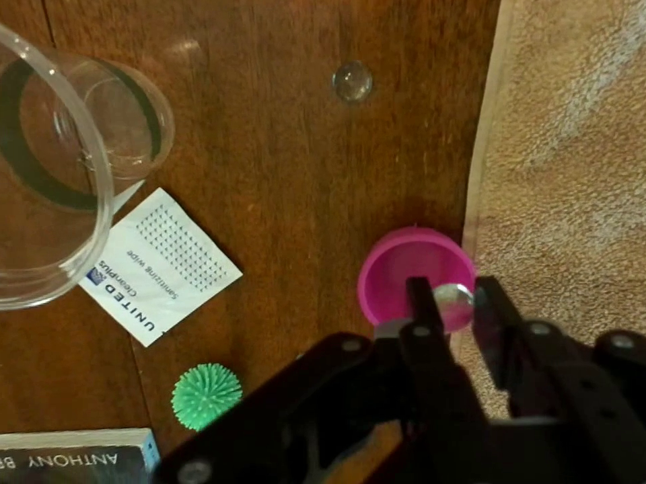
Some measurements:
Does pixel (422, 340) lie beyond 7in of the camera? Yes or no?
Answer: No
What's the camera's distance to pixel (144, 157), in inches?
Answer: 8.6
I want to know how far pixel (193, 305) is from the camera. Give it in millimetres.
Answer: 294
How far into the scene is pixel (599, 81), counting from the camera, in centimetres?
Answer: 22.1
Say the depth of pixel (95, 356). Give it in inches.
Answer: 12.5
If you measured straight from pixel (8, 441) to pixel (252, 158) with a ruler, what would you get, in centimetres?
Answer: 25.5
